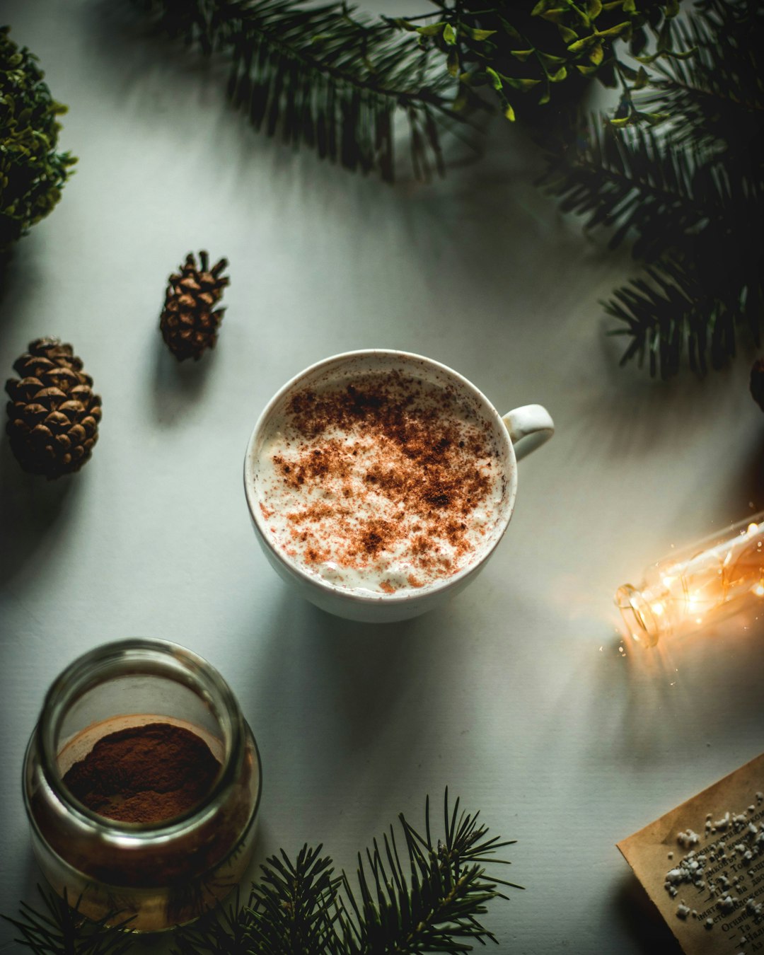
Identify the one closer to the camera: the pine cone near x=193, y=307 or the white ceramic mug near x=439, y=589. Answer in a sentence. The white ceramic mug is the nearer one.
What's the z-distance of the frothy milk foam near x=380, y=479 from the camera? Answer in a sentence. It's about 45.6 centimetres away.
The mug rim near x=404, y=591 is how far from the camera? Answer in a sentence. Its depth is about 43.5 centimetres.
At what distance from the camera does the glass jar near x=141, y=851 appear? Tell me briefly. Somewhere near 40.3 centimetres.
